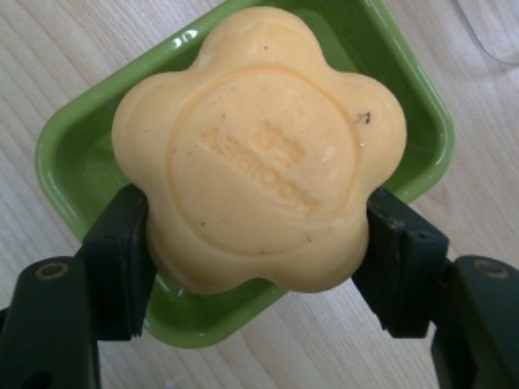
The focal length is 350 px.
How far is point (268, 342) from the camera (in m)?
0.154
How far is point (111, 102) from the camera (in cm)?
11.0
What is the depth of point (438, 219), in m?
0.161
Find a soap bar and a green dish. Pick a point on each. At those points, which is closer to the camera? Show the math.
Soap bar: at (260, 135), depth: about 6.6 cm
Green dish: at (190, 320), depth: about 11.1 cm
Compare the depths: 6.6 < 11.1
Answer: soap bar
